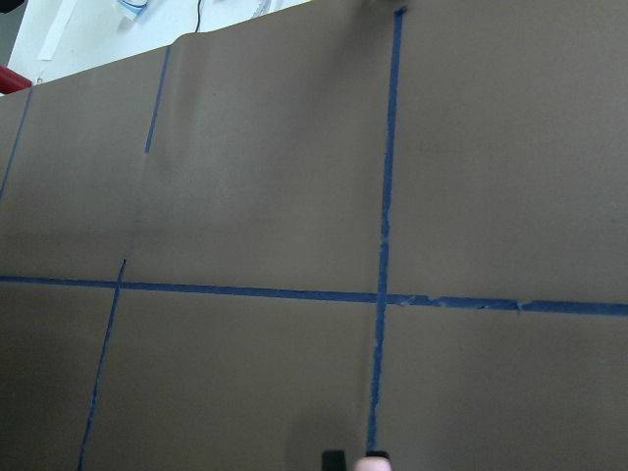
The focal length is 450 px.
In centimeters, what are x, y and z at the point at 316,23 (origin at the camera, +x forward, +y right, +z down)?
(60.5, 0.2, -28.1)

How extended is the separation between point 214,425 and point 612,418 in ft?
1.27

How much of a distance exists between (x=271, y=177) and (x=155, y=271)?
21.3 cm

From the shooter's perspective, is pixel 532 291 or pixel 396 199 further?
pixel 396 199

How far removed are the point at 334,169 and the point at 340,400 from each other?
0.25 m

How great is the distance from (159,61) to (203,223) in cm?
33.0

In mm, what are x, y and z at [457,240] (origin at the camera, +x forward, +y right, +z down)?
(438, 138, 7)

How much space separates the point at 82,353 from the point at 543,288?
60.3 cm

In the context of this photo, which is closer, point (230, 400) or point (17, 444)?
point (230, 400)

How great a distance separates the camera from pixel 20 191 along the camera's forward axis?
85.7cm

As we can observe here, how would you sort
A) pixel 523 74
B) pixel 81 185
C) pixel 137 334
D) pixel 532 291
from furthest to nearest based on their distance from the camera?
1. pixel 81 185
2. pixel 137 334
3. pixel 523 74
4. pixel 532 291

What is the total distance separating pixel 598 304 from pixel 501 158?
0.16 meters

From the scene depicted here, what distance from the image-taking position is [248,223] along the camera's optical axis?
569mm

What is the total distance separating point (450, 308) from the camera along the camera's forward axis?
0.42 m

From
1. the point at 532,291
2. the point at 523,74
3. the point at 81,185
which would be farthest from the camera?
the point at 81,185

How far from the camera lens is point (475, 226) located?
1.426 ft

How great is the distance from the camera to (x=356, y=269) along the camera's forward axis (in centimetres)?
48.1

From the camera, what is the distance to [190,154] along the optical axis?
656 mm

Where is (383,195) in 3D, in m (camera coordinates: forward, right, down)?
(0.490, 0.073, -0.041)

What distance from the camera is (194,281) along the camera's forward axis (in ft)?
1.92

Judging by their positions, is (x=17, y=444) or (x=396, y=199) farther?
(x=17, y=444)

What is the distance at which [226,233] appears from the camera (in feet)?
1.91

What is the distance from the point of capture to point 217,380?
527mm
